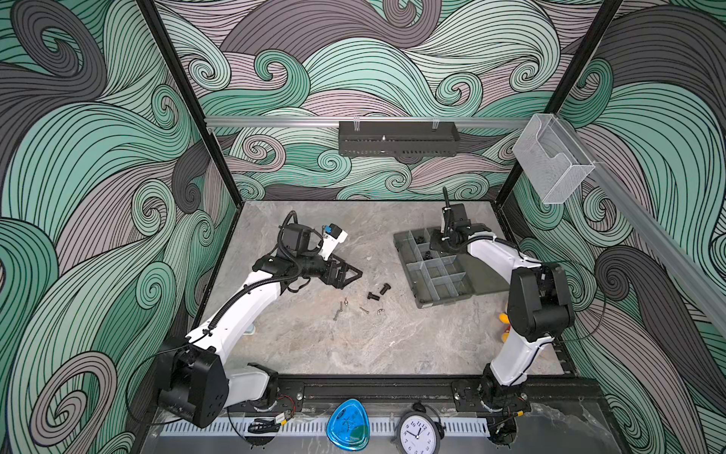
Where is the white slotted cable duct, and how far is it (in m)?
(381, 428), 0.711 m
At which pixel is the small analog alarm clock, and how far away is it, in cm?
(420, 430), 68.0 cm
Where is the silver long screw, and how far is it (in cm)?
(341, 303), 93.2 cm
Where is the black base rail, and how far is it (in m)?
(379, 395), 0.761 m
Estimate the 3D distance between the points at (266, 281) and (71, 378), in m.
0.44
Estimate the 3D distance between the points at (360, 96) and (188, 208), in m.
0.68
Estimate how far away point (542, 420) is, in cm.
72.1
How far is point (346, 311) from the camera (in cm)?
90.9
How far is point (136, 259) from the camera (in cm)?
70.6
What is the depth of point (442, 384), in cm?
78.3
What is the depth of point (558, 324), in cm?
49.6
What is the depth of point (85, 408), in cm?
57.1
